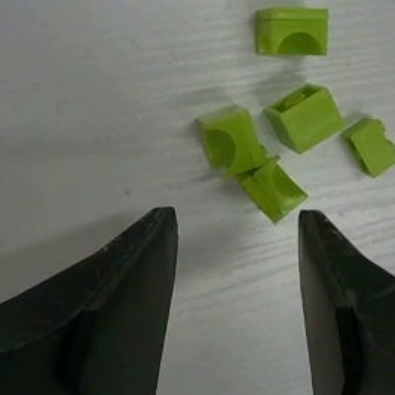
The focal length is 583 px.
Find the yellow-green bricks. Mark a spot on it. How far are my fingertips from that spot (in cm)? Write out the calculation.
Where the fingertips would meet: at (244, 222), depth ≈ 14.9 cm
Yellow-green bricks: at (303, 116), depth ≈ 16.0 cm
Forward = object depth - fingertip depth = 16.0 - 14.9 = 1.1 cm
Right of the fingertips ≈ 1.6 cm
Down from the fingertips ≈ -2.8 cm
Distance = √(forward² + right² + down²) = √(1.1² + 1.6² + (-2.8)²) = 3.4 cm
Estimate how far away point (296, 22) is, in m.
0.154
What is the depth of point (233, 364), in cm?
18.5
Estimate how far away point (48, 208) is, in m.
0.160
